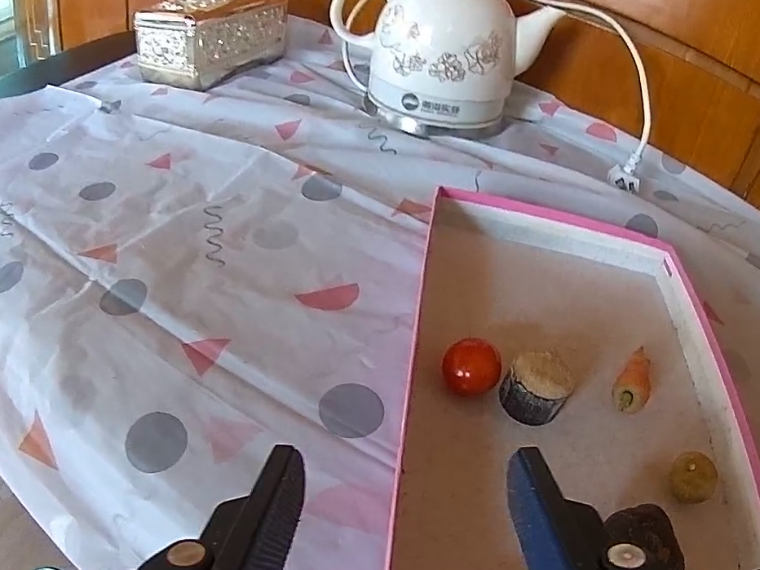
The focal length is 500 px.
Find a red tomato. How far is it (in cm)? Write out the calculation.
Position in the image: (473, 366)
Opposite edges: (442, 366), (501, 366)
Span in the image = 501 - 442 = 59 px
Physical span ≈ 2.8 cm
Distance from the camera = focal length * physical span / span in the image = 500 * 2.8 / 59 = 23.7 cm
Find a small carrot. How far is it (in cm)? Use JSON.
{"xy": [632, 388], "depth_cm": 24.5}
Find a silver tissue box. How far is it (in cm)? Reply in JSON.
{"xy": [196, 38], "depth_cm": 45.2}
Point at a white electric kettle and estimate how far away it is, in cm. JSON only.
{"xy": [446, 41], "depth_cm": 40.8}
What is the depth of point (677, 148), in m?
0.497
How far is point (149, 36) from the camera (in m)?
0.463
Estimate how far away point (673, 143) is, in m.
0.495
